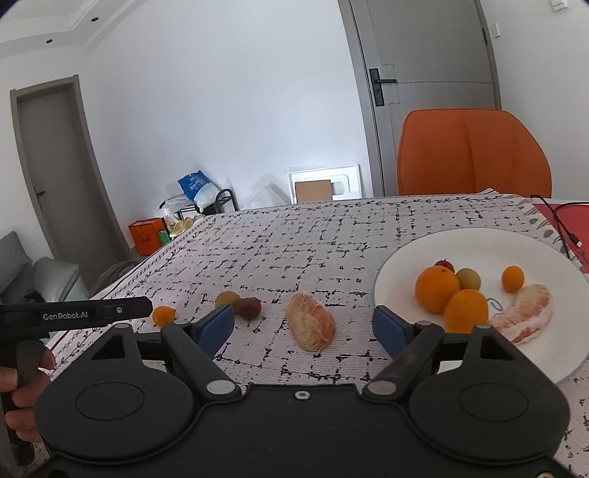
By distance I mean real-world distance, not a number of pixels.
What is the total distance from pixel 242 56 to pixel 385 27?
0.930m

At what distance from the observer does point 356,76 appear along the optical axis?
136.9 centimetres

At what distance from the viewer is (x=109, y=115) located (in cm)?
191.9

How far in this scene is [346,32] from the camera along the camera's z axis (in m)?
1.239

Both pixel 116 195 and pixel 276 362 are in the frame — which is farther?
pixel 116 195

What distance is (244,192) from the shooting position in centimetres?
196.6

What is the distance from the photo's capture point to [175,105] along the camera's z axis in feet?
5.769

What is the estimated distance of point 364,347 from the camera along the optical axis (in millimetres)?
206

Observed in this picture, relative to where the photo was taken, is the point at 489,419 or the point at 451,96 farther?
the point at 451,96

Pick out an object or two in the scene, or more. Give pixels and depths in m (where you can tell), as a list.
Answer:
- black cable [563, 227]
- white plate [552, 253]
- peeled segment [526, 313]: 0.158 m

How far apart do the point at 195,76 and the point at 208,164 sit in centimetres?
69.2

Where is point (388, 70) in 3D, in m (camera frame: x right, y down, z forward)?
(0.492, -0.999, 1.299)

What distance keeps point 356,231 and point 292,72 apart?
1.499 m

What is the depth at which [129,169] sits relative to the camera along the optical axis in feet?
7.069

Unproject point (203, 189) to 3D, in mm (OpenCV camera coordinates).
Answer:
(-712, -389, 1856)

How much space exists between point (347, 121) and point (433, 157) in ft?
3.430

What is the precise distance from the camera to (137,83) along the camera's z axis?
171.5cm

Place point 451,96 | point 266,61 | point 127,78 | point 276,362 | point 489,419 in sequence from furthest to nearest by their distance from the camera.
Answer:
point 127,78 > point 266,61 > point 451,96 > point 276,362 > point 489,419
